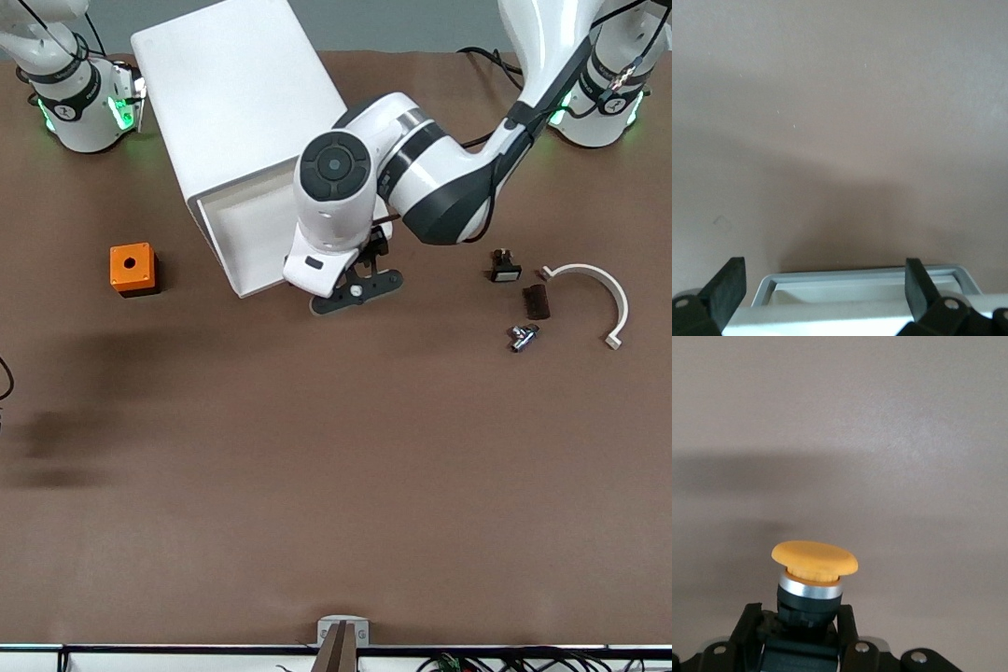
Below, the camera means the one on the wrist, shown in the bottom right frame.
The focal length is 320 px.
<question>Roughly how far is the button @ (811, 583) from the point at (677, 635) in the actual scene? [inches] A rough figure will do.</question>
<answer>Around 7 in.</answer>
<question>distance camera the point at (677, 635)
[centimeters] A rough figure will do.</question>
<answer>Around 24 cm.</answer>
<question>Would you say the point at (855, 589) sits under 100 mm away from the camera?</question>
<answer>Nope.</answer>
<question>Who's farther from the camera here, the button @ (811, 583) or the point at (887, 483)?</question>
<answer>The point at (887, 483).</answer>
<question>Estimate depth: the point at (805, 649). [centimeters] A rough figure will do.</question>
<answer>Around 13 cm.</answer>
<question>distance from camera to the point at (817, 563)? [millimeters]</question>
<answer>Around 134 mm.</answer>
